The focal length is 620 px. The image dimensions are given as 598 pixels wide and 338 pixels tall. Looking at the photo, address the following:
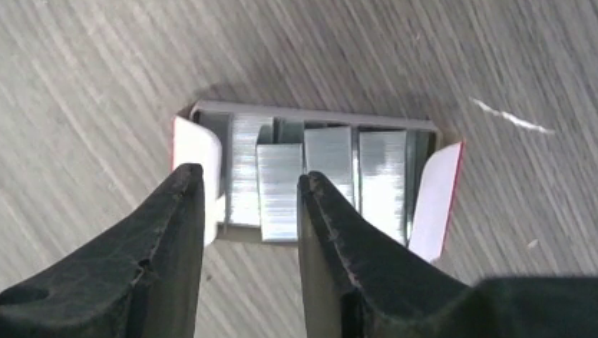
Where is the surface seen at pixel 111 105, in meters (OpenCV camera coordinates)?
(-0.054, -0.019, 0.175)

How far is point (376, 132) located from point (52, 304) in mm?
110

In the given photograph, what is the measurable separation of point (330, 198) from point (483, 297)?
0.272ft

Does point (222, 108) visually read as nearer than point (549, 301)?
No

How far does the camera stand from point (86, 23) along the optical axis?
0.540 feet

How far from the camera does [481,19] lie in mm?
164

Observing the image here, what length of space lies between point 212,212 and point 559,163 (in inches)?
3.93

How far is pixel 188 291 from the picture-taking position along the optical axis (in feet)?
0.385

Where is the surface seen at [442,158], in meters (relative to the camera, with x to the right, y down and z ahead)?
(0.037, -0.003, 0.163)

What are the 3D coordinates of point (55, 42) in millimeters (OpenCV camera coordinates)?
(-68, -36, 167)

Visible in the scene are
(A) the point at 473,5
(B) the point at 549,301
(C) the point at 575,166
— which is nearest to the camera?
(B) the point at 549,301

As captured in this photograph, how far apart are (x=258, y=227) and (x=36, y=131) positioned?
72 millimetres

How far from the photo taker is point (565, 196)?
0.615 ft

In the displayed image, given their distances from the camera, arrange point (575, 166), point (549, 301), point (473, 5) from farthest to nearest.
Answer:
point (575, 166), point (473, 5), point (549, 301)

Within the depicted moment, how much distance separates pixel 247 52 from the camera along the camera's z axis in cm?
16.8

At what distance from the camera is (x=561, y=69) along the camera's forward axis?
17.0 cm

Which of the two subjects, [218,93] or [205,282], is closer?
[218,93]

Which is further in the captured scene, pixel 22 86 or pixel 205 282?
pixel 205 282

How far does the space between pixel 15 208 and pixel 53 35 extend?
2.33 inches

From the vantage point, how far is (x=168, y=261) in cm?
9.2

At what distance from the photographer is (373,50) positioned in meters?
0.168

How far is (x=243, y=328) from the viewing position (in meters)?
0.210

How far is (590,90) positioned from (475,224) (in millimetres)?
50
